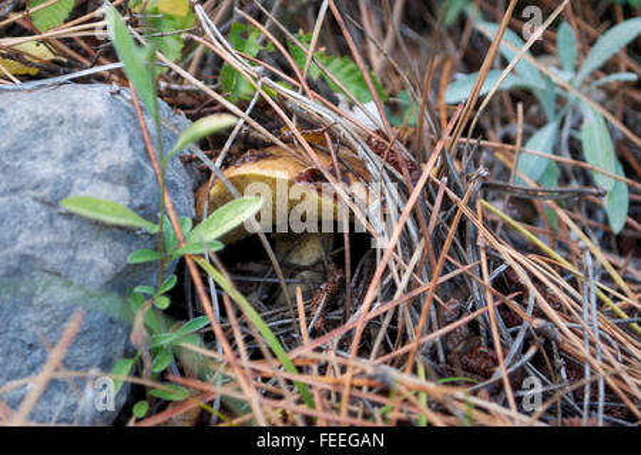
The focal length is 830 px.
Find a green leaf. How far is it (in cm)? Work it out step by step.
Pixel: (106, 211)
Edges: (61, 200), (155, 226)
Span in the image = √((155 − 61)² + (226 − 200)²) = 98 px
Actual span ≈ 3.5 cm
Depth = focal length × actual span ÷ span in the image = 830 × 3.5 ÷ 98 = 29.6 cm
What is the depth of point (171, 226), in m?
0.330
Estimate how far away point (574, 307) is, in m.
0.371
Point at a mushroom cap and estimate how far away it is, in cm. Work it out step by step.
Pixel: (287, 188)
Edges: (197, 196), (368, 180)
Span in the image = √((368 − 197)² + (196 − 180)²) = 172 px
Actual span ≈ 7.3 cm
Depth = focal length × actual span ÷ span in the image = 830 × 7.3 ÷ 172 = 35.2 cm
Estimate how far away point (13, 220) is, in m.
0.322
